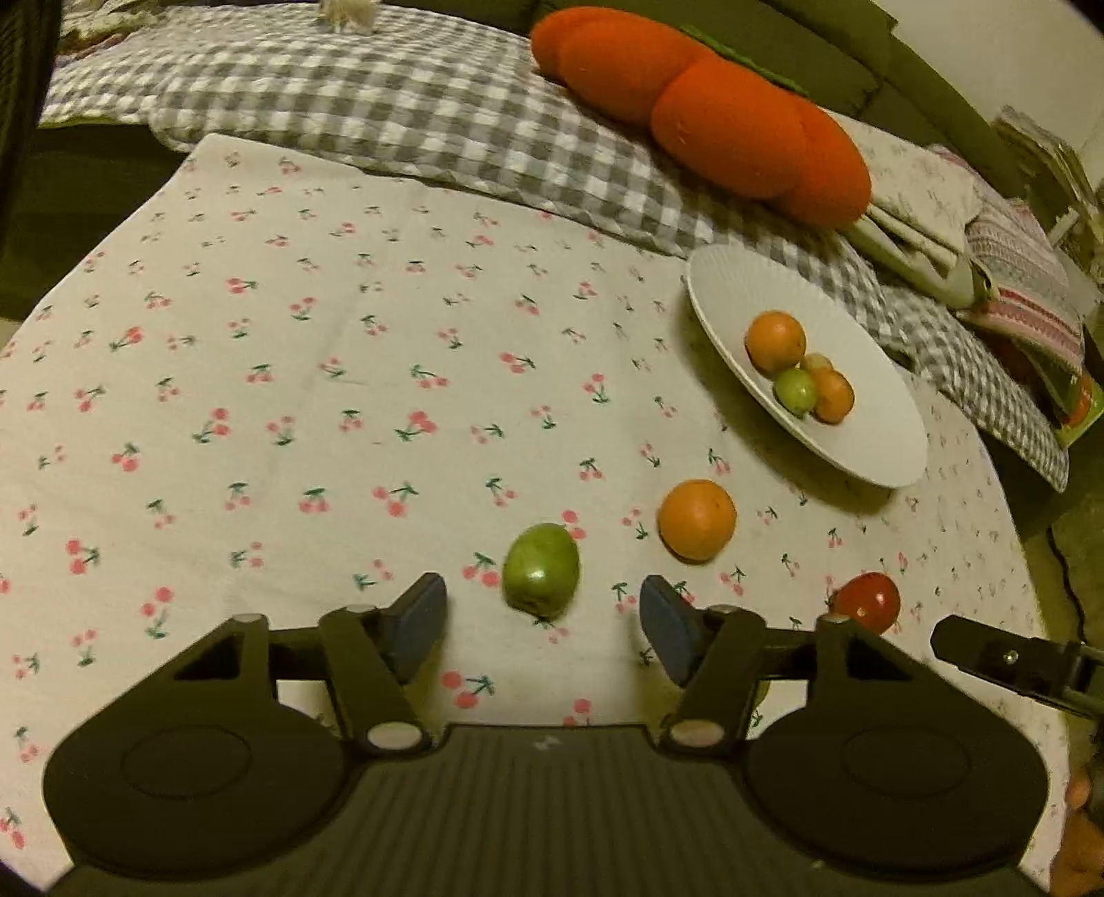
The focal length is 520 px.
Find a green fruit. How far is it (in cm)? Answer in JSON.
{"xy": [542, 568], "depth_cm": 16.9}
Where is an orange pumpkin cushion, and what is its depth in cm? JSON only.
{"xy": [717, 116], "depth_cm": 30.2}
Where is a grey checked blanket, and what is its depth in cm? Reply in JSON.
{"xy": [413, 103], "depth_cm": 30.1}
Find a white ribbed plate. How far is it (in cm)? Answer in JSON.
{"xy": [869, 441], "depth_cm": 30.3}
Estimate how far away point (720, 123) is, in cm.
30.5
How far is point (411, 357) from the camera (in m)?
0.233
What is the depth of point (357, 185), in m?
0.301
